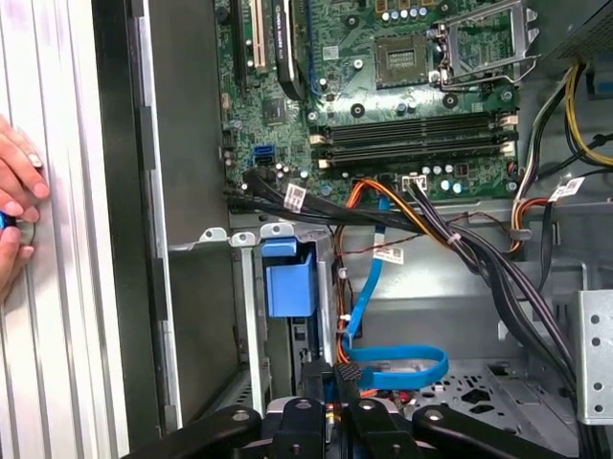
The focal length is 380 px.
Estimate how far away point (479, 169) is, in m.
0.308
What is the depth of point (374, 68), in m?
0.318
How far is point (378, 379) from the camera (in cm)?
16.6
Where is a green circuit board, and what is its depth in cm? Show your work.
Location: (383, 86)
Endpoints: (221, 101), (516, 101)
Apparent size = 516 − 221 = 295 px
True size ≈ 24.6 cm
Distance = focal length × true size / apparent size = 380 × 24.6 / 295 = 31.7 cm
